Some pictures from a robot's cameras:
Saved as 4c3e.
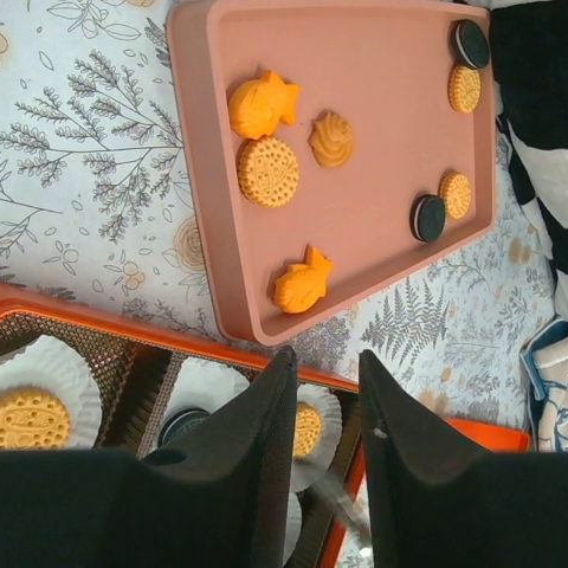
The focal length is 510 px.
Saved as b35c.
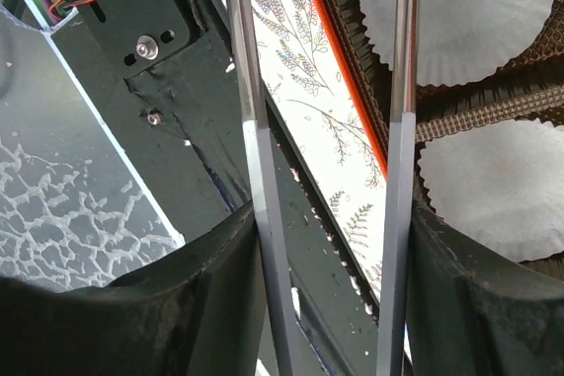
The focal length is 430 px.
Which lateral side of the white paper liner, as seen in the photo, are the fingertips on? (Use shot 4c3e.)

right

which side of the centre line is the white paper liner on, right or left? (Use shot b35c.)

right

